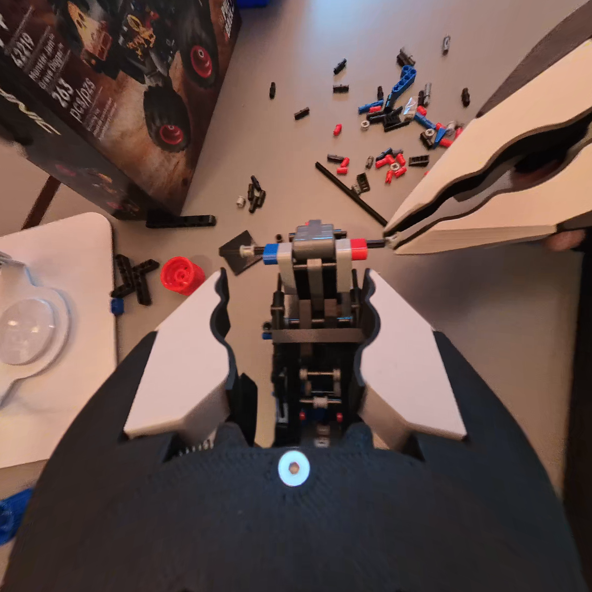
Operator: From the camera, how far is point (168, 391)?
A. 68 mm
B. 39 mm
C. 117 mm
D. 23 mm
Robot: A.
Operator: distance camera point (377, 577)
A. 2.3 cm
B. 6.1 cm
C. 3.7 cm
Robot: C.
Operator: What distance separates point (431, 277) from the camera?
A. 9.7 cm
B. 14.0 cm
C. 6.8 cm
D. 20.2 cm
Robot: D.
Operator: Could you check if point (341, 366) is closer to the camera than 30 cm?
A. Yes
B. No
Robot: A.
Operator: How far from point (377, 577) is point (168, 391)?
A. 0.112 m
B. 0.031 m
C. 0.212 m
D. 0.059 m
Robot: D.
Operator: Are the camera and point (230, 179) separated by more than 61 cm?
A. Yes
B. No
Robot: B.
